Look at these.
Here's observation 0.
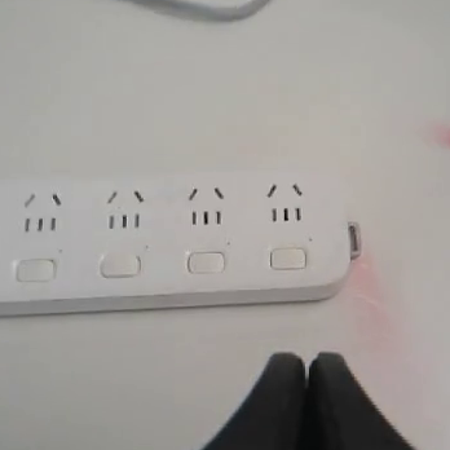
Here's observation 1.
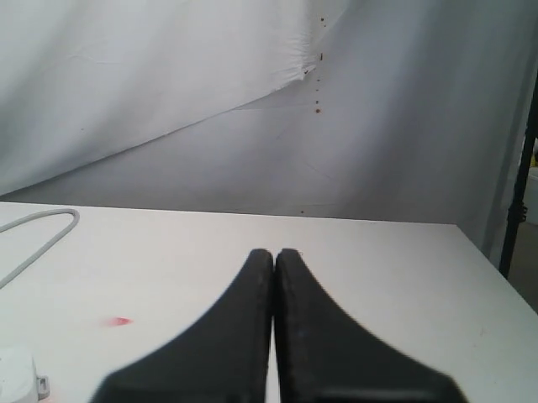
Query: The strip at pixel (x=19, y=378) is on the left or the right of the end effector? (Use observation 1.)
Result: It's left for the strip at pixel (x=19, y=378).
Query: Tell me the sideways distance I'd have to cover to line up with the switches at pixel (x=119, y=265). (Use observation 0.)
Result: Around 89 millimetres to the left.
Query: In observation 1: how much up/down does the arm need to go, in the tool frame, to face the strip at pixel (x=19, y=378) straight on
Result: Roughly 185 millimetres down.
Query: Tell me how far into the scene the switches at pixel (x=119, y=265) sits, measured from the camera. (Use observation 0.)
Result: Close to 324 millimetres.
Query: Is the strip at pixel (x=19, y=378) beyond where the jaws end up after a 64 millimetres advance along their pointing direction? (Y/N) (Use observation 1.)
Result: Y.
